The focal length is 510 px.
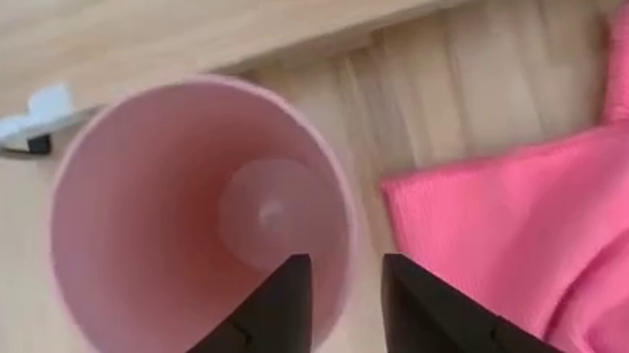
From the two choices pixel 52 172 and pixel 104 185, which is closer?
pixel 104 185

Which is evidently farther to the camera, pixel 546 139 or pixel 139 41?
pixel 546 139

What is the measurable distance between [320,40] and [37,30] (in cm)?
11.4

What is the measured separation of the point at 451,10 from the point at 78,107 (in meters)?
0.162

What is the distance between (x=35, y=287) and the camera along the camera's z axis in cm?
24.9

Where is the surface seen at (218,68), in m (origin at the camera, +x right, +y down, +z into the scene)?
(-0.037, -0.041, 0.195)

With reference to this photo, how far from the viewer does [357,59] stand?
23.2 centimetres

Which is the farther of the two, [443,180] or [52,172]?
[52,172]

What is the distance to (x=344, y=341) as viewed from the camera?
0.754ft

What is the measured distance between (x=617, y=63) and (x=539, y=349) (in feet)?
0.596

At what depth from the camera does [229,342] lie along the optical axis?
66 mm

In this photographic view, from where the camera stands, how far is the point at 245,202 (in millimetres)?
229

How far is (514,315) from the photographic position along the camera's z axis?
0.203 m

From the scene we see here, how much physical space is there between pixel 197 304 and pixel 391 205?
0.313 feet

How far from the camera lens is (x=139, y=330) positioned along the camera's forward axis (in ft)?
0.462

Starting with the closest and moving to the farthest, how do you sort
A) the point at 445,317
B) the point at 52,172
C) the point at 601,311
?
the point at 445,317, the point at 601,311, the point at 52,172

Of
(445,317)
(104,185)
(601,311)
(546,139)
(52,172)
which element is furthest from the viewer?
(52,172)

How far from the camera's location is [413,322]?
0.084 m

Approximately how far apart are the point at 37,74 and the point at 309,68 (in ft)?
0.373

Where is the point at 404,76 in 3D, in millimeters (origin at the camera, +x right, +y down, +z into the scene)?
(40, -44, 229)

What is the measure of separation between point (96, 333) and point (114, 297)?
0.015m

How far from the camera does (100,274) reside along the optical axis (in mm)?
139

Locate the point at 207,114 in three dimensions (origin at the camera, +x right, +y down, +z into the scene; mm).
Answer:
(-32, -19, 153)
